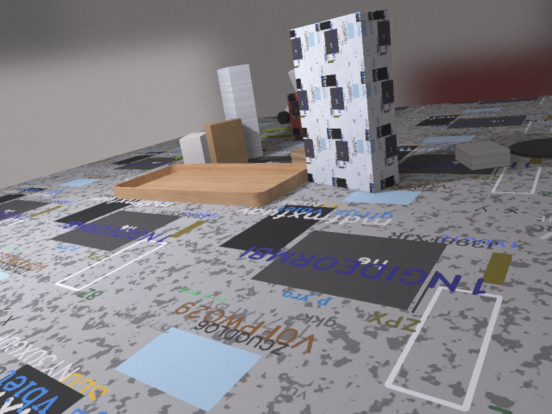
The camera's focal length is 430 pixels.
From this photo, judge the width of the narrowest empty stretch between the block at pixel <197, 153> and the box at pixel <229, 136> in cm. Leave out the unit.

3.8

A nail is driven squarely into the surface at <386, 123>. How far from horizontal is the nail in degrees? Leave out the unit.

0

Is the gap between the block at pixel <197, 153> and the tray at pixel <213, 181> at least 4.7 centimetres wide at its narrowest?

No

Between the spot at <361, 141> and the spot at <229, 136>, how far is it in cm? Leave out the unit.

29.1

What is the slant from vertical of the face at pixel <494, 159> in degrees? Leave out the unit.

0

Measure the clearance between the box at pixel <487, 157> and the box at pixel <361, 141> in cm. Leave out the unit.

8.5

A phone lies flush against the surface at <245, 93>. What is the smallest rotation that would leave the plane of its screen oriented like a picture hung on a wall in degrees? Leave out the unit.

0

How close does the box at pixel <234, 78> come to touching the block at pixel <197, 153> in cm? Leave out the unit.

3.8

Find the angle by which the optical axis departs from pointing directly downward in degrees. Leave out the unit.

72

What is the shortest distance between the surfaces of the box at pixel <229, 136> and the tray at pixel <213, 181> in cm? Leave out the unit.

1.4

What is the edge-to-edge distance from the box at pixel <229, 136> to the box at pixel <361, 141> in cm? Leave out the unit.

19.6

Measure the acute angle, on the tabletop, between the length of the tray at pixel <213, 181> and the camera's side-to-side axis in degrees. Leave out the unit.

33

